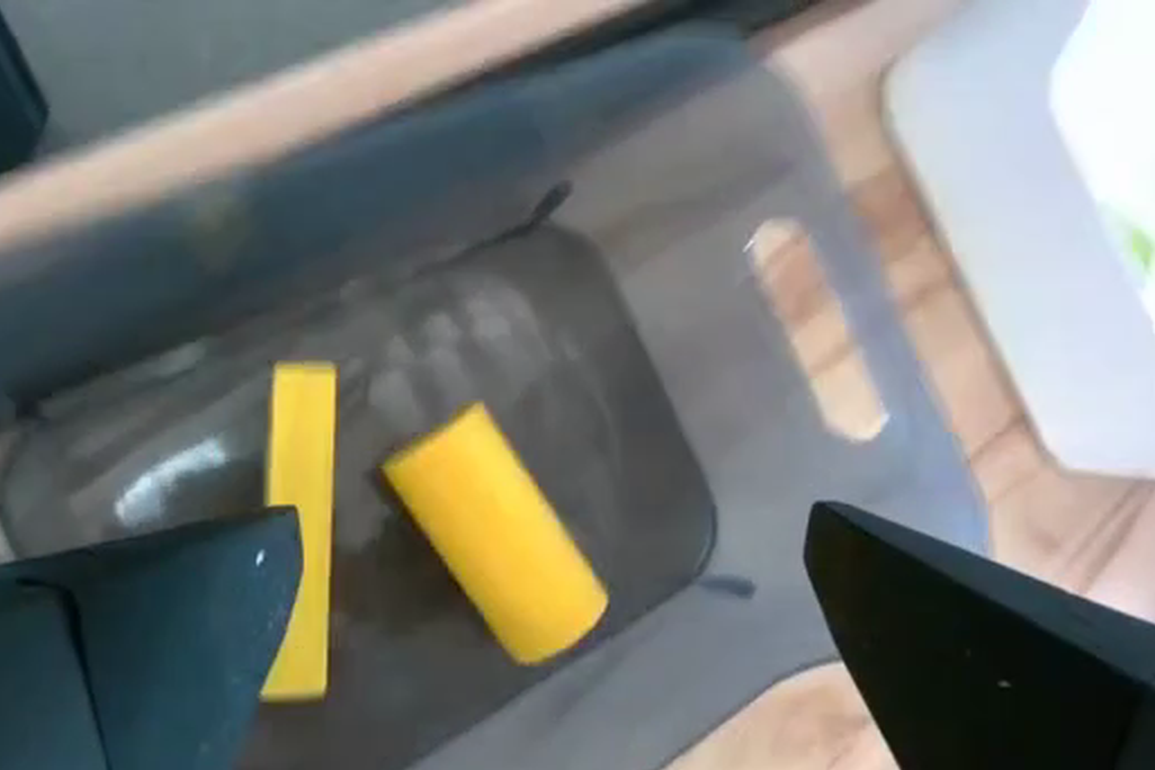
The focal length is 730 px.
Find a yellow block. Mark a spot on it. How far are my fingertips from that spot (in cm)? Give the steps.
Where the fingertips would meet: at (558, 540), depth ≈ 11.0 cm
Yellow block: at (467, 487), depth ≈ 17.0 cm
Forward = object depth - fingertip depth = 17.0 - 11.0 = 6.0 cm
Right of the fingertips ≈ -1.6 cm
Down from the fingertips ≈ -0.2 cm
Distance = √(forward² + right² + down²) = √(6.0² + (-1.6)² + (-0.2)²) = 6.2 cm
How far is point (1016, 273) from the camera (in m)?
0.255
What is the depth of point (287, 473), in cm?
16.3
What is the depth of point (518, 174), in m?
0.202
